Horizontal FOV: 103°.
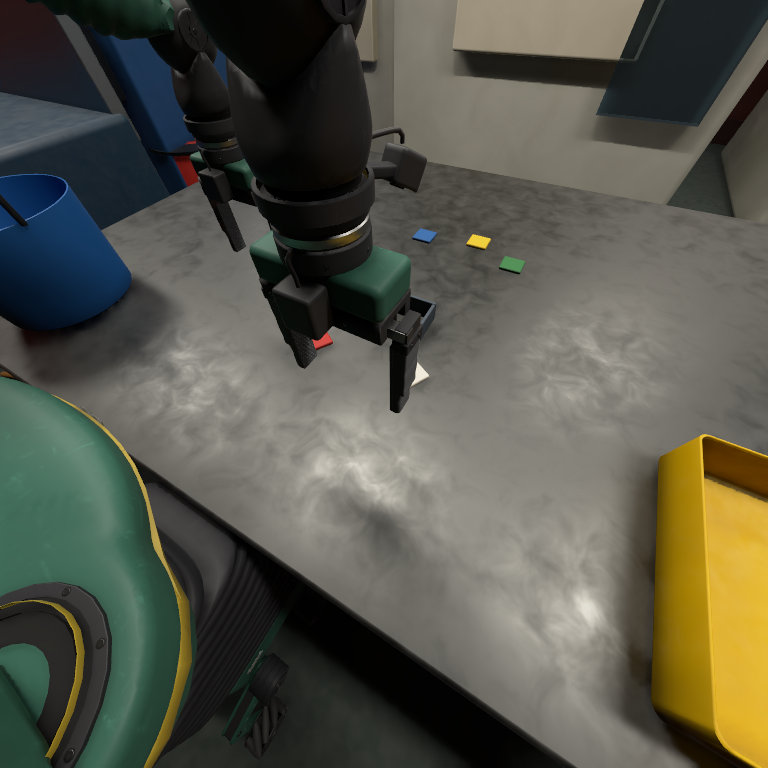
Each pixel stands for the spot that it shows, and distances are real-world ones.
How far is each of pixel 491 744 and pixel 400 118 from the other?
3971mm

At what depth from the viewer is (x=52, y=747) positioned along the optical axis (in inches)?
6.41

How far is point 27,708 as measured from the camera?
18.0 cm

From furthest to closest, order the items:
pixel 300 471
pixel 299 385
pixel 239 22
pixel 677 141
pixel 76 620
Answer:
pixel 677 141
pixel 299 385
pixel 300 471
pixel 76 620
pixel 239 22

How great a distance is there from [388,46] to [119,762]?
4.06m

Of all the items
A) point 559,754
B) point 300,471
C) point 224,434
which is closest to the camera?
point 559,754

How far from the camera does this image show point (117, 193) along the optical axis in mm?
1213

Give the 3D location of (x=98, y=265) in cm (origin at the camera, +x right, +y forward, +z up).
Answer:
(-68.6, 72.8, 28.5)

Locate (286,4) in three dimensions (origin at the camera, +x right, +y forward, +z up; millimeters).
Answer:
(-33, 102, 127)

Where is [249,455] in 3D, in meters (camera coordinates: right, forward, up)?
(-0.242, 0.546, -0.129)

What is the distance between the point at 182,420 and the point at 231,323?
26.8 cm

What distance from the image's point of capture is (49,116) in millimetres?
1127

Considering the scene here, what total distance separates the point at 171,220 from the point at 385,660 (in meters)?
1.67

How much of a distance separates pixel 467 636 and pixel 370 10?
4.02 meters

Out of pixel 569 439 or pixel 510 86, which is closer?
pixel 569 439

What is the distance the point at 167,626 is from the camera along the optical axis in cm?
21.9

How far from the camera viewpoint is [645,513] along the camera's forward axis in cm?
47.7

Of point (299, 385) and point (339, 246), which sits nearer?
point (339, 246)

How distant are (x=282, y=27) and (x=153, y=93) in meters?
2.38

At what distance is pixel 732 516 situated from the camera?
18.36 inches

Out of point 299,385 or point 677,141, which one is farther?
point 677,141

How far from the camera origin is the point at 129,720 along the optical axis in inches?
7.05

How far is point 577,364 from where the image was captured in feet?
2.13
